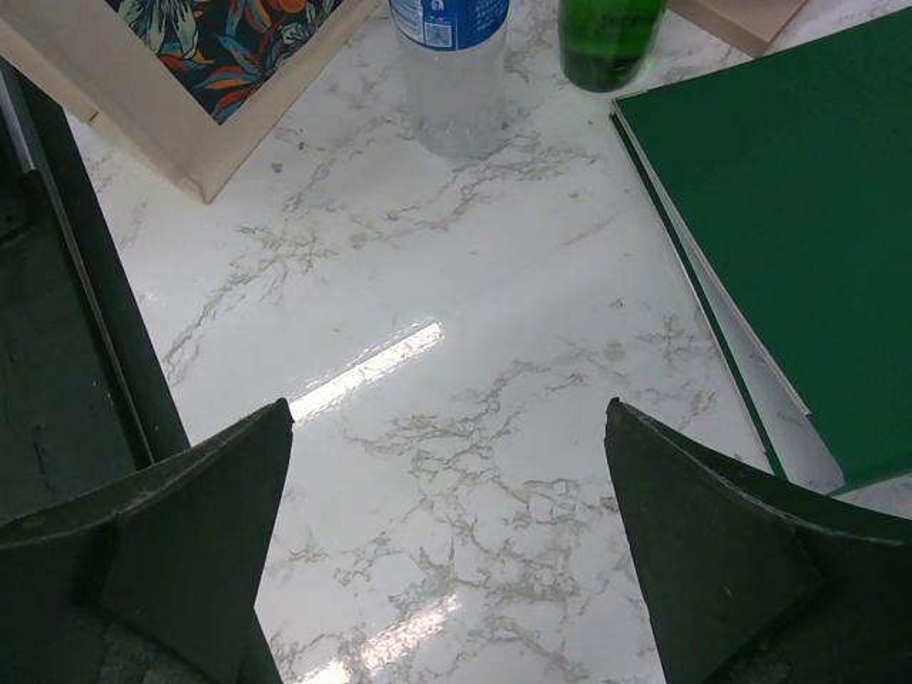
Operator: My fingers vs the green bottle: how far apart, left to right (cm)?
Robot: 10.1 right
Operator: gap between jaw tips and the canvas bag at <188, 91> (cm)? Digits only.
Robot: 35.2
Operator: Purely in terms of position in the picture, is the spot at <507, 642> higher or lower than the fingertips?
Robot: lower
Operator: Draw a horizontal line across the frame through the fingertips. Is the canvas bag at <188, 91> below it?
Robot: no
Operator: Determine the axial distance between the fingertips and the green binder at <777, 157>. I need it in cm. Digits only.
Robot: 23.1
